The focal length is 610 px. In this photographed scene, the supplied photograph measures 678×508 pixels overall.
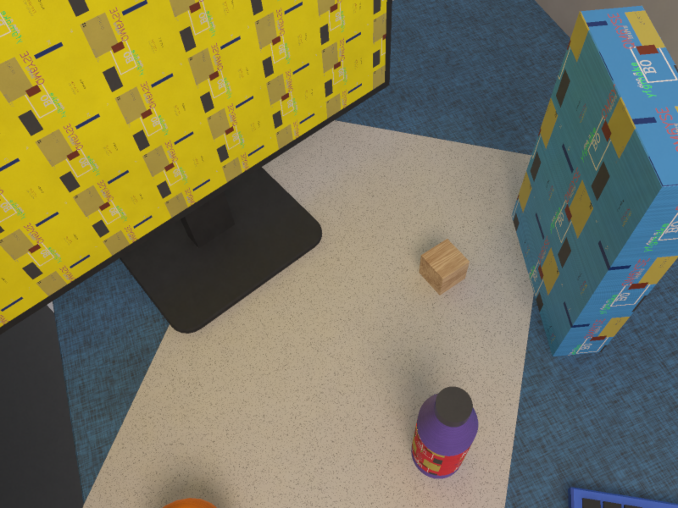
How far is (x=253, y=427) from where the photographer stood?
0.643 meters

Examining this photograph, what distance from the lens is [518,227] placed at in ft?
2.455

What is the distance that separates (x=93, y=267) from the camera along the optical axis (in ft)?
2.101

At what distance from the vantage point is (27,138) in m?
0.491

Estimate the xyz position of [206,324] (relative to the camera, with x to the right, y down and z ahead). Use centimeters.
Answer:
(-15.4, 8.2, 70.7)

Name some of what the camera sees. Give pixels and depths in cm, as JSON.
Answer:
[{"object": "monitor", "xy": [168, 140], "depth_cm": 59.3}, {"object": "block", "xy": [443, 267], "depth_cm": 69.2}, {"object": "bottle", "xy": [444, 433], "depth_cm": 50.6}, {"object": "box", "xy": [602, 181], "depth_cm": 50.7}]

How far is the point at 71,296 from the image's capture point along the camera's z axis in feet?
2.425

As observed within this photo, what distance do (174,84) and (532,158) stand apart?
15.23 inches

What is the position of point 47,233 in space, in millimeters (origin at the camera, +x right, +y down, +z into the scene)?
(-273, -19, 568)

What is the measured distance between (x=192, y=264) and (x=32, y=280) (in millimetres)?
192

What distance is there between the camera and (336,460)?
2.038 ft

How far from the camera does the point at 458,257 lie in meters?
0.698

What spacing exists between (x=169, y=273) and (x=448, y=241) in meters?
0.338

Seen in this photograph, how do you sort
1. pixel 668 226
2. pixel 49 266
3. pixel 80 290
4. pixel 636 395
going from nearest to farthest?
pixel 668 226 → pixel 49 266 → pixel 636 395 → pixel 80 290

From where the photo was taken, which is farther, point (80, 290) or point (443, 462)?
point (80, 290)

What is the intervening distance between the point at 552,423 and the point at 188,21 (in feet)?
1.725

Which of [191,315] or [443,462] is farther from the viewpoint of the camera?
[191,315]

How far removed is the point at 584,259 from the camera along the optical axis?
559 millimetres
